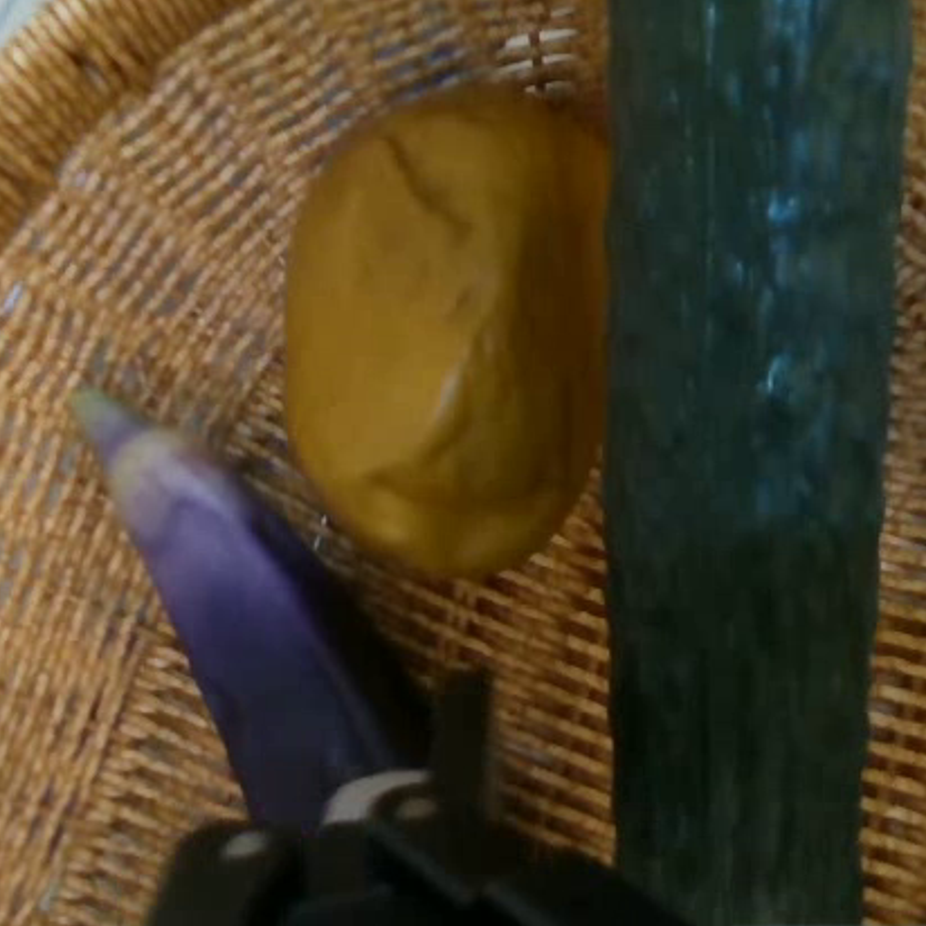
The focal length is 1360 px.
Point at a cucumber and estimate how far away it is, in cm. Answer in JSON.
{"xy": [758, 50], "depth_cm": 16.3}
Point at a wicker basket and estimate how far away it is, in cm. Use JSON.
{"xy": [10, 747], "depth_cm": 27.5}
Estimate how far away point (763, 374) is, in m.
0.165
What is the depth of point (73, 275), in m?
0.263
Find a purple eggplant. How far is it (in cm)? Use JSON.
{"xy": [315, 704], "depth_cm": 24.0}
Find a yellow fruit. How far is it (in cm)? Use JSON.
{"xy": [450, 259], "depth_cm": 22.3}
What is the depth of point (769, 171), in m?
0.164
